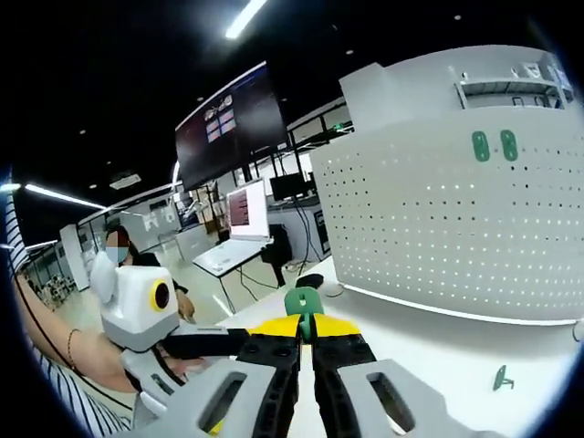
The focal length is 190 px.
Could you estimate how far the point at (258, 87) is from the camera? The point at (258, 87) sits about 20.8 inches away.
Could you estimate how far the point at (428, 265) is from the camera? The point at (428, 265) sits about 12.0 inches away.
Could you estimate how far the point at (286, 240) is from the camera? The point at (286, 240) sits about 106.6 inches away.
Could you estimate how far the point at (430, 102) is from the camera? The point at (430, 102) sits about 69.2 inches away.
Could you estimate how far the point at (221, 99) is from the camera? The point at (221, 99) sits about 23.3 inches away.
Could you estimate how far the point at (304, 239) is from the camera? The point at (304, 239) sits about 101.3 inches away.
